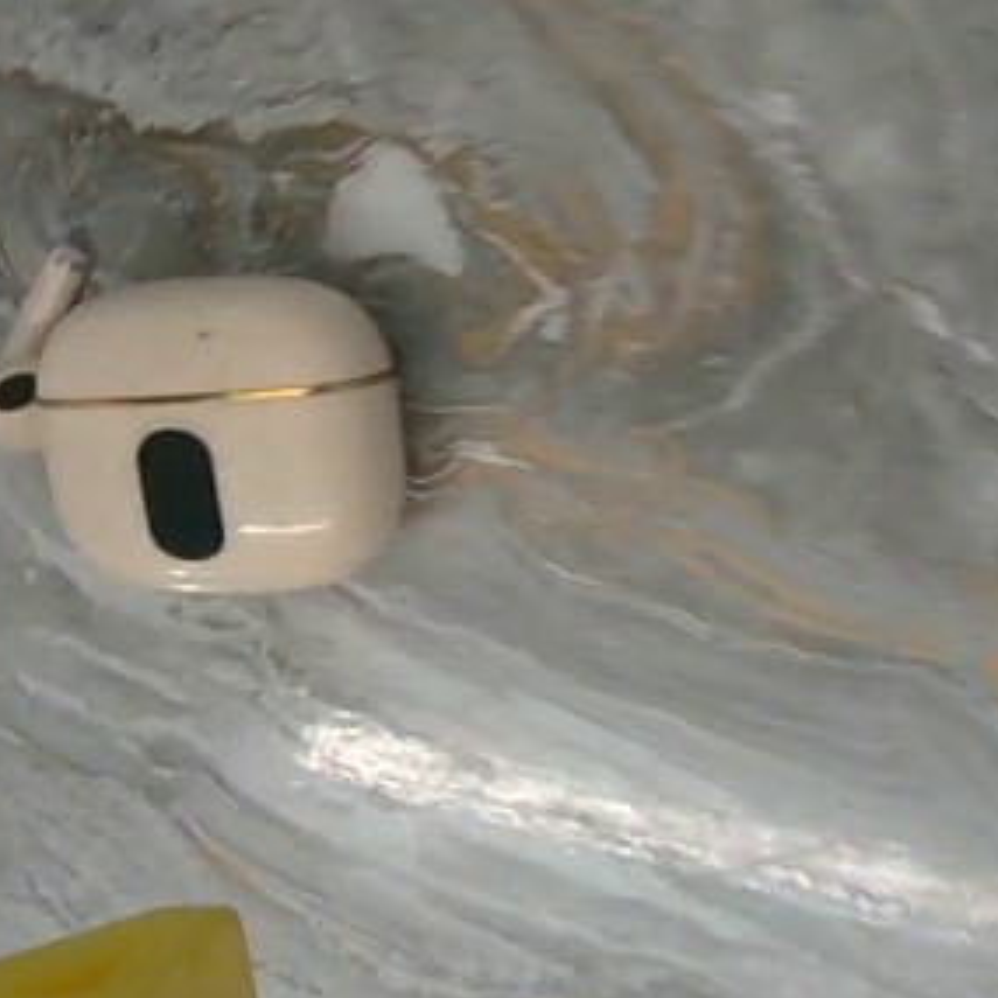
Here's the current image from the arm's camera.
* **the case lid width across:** 1.7 cm.
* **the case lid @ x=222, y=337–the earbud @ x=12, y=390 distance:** 4.2 cm.
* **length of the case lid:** 4.8 cm.
